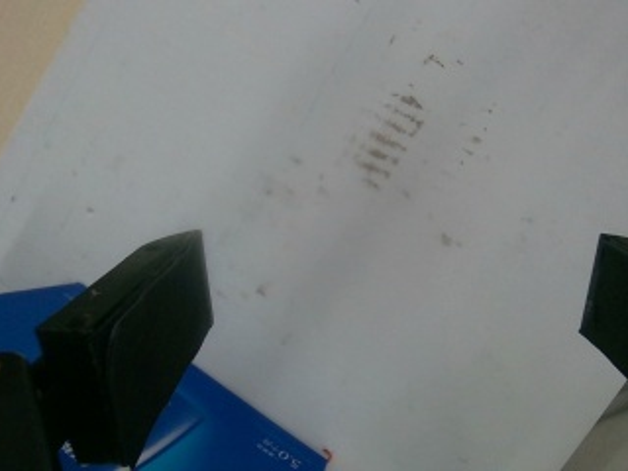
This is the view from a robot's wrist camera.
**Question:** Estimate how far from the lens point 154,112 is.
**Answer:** Roughly 34.5 centimeters.

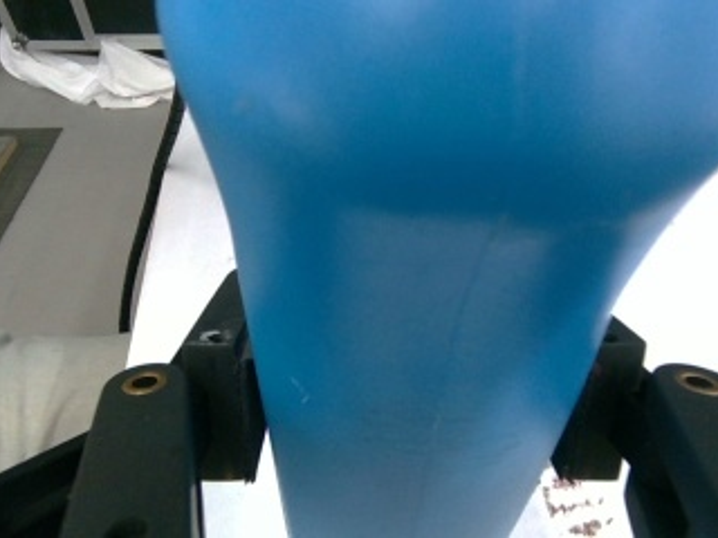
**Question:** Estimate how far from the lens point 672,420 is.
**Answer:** Roughly 6.4 centimeters.

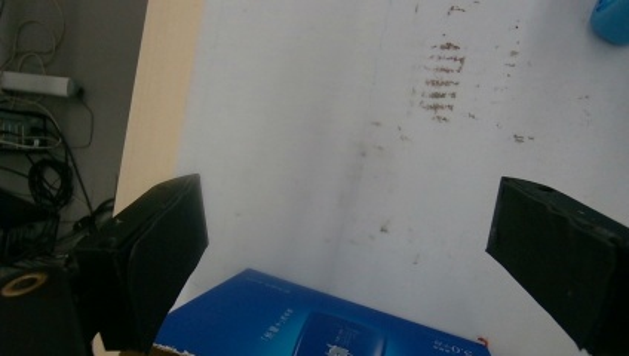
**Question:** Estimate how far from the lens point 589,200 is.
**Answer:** Roughly 27.1 centimeters.

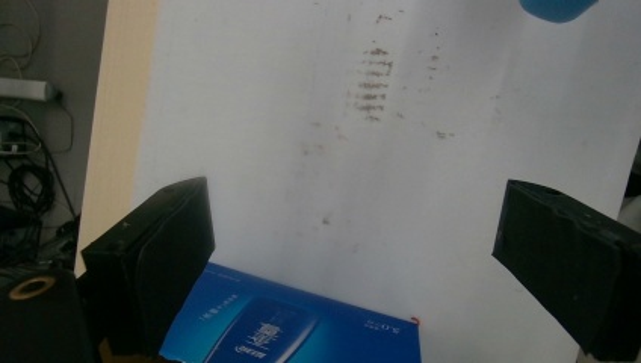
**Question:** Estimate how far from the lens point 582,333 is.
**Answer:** Roughly 6.7 centimeters.

